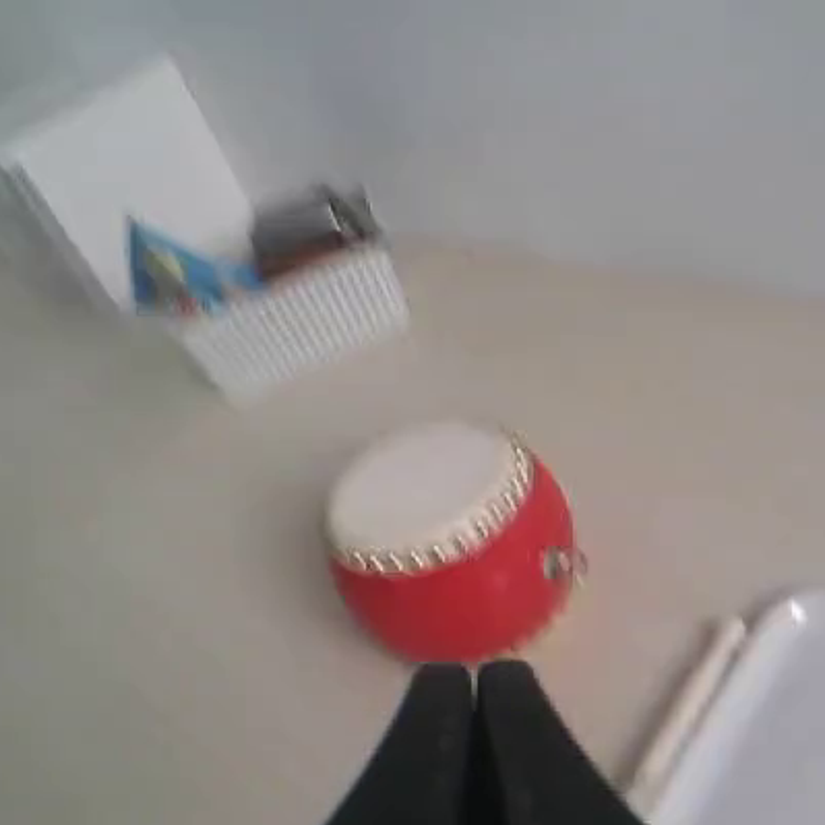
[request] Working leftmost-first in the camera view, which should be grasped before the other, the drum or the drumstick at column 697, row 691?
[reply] the drum
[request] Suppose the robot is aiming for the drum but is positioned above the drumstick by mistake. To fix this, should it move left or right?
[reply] left
